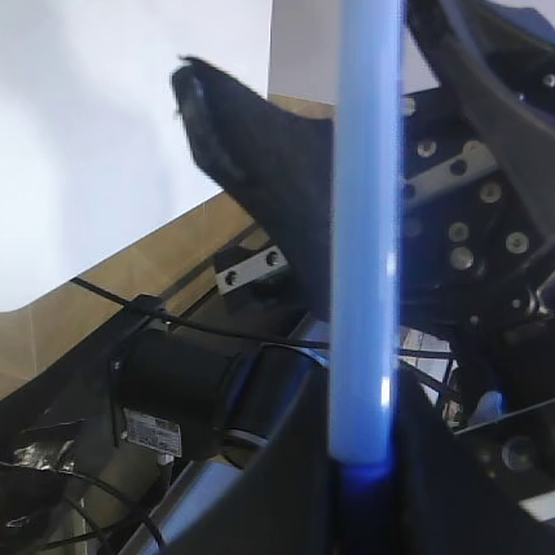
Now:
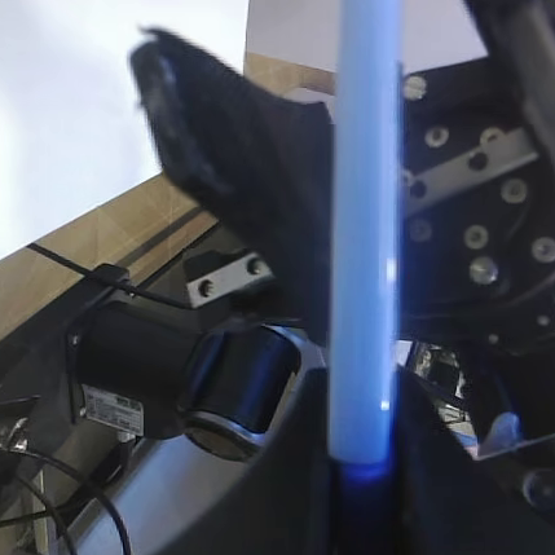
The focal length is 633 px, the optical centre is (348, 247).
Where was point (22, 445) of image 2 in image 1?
[69, 466]
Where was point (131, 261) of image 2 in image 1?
[166, 298]
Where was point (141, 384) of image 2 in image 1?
[178, 406]
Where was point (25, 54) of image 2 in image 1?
[69, 104]
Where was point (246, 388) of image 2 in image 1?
[276, 407]
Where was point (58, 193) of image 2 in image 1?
[100, 229]
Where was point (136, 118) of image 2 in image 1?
[169, 157]
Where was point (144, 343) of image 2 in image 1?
[180, 367]
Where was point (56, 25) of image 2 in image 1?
[96, 76]
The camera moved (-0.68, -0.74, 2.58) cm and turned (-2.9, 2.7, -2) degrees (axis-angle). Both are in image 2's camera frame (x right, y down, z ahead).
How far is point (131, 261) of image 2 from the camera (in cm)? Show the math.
In image 1: (166, 298)
Lens distortion: small
With the camera's turn undone = (166, 298) rotated by (2.9, -2.7, 2) degrees = (133, 259)
Parallax in x = 133 − 131 = 2 px, too small to triangulate
Estimated depth ≈ 204.0 cm
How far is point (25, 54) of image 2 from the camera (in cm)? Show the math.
In image 1: (69, 104)
Lens distortion: small
With the camera's turn undone = (69, 104) rotated by (2.9, -2.7, 2) degrees = (34, 56)
Parallax in x = 34 − 25 = 9 px, too small to triangulate
Estimated depth ≈ 38.5 cm
